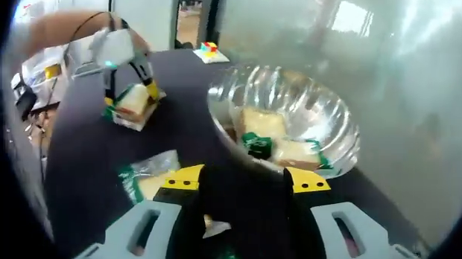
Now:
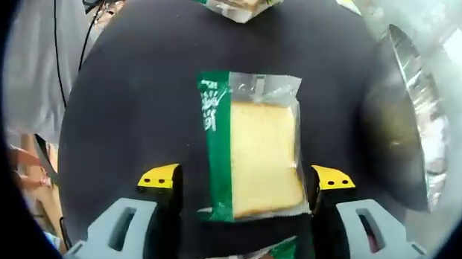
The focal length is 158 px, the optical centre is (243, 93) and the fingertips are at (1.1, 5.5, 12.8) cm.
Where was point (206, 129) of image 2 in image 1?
[131, 200]
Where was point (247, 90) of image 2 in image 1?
[146, 170]
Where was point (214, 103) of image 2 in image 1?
[130, 184]
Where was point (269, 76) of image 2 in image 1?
[156, 156]
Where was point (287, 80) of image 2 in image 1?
[167, 154]
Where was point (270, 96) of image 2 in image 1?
[161, 167]
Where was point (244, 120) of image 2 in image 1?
[147, 187]
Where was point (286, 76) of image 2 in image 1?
[167, 151]
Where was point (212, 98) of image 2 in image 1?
[128, 182]
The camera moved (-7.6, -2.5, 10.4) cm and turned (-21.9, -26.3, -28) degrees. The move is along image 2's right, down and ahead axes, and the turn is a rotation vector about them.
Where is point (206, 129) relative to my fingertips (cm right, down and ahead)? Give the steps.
In image 1: (131, 200)
Lens distortion: too large to triangulate
Estimated depth: about 13.3 cm
Right of the camera: about -3.2 cm
Down from the camera: about 3.2 cm
Offset = (right, down, depth) - fingertips = (-3.2, 3.2, 13.3) - (1.1, 5.5, 12.8) = (-4.3, -2.3, 0.5) cm
Between the fingers? no
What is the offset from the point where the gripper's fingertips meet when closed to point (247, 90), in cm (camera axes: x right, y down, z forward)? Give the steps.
In image 1: (146, 170)
Lens distortion: too large to triangulate
Estimated depth: about 16.1 cm
Right of the camera = (x - centre x) * depth / focal length = (247 - 243) * 16.1 / 158 = 0.4 cm
Down from the camera = (y - centre y) * depth / focal length = (90 - 93) * 16.1 / 158 = -0.3 cm
Offset = (right, down, depth) - fingertips = (0.4, -0.3, 16.1) - (1.1, 5.5, 12.8) = (-0.7, -5.8, 3.3) cm
Between the fingers? no
